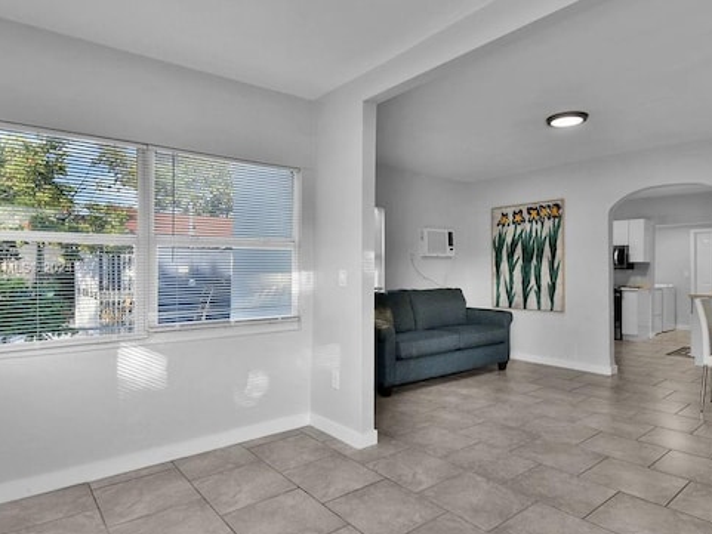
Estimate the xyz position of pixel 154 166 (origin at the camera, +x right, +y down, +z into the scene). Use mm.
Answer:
(-1276, -637, 2968)

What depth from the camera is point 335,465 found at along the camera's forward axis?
2.91 meters

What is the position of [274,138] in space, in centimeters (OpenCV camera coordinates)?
(-61, -96, 348)

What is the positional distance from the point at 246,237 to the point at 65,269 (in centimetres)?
112

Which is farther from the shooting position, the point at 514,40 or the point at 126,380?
the point at 126,380

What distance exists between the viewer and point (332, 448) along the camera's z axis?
3.18 meters

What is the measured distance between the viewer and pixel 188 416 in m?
3.07

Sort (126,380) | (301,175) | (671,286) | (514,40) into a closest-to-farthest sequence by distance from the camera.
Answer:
1. (514,40)
2. (126,380)
3. (301,175)
4. (671,286)

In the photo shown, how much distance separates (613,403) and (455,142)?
2892mm

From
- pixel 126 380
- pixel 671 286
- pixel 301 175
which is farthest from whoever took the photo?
pixel 671 286

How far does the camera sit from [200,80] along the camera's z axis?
10.3 feet

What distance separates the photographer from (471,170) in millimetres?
6114

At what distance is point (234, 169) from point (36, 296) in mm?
1435

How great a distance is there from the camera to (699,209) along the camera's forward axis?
818 cm

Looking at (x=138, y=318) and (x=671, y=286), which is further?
(x=671, y=286)

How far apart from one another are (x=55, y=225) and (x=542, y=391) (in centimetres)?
437

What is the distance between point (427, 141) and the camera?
188 inches

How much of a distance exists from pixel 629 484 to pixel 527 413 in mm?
1318

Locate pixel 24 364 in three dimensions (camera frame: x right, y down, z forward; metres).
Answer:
(-1.78, 0.53, 2.51)

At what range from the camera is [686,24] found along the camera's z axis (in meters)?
2.52

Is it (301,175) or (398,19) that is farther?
(301,175)

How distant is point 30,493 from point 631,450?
367 cm

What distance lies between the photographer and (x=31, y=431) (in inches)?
99.3
